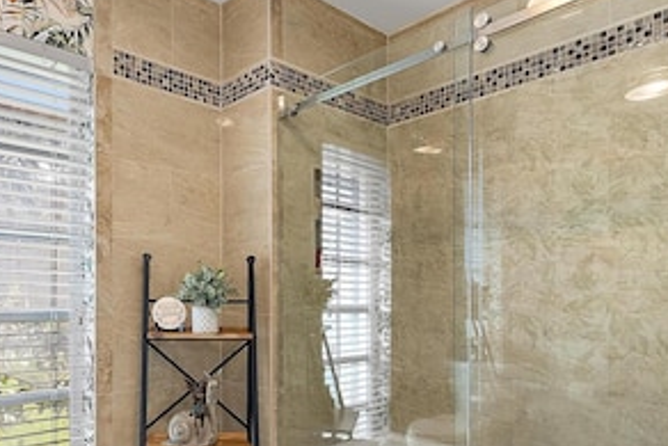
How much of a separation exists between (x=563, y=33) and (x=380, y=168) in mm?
745

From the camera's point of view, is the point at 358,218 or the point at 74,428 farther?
the point at 358,218

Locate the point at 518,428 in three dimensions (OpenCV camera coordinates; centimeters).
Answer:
(64, 77, 204)

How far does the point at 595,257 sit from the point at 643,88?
0.56 meters

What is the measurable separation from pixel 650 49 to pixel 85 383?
217 cm

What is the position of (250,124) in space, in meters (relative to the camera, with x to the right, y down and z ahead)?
(-0.37, -0.39, 2.29)

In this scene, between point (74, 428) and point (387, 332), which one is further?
point (387, 332)

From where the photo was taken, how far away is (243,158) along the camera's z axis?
229cm

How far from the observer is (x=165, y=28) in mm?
2241

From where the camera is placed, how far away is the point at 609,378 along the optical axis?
2035 mm

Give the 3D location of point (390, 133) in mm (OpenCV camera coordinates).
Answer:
(188, -336, 2394)

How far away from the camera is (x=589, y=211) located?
7.27 feet

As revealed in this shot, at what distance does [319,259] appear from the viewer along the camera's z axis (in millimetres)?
2290

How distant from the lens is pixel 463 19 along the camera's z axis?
208 centimetres

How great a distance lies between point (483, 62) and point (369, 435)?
1.44m

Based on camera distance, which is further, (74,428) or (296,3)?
(296,3)

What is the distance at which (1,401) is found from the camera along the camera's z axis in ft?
5.04

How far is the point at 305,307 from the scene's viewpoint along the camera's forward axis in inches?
88.2

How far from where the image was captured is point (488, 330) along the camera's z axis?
6.81 feet

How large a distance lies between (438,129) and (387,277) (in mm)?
596

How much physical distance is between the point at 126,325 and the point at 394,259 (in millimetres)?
1116
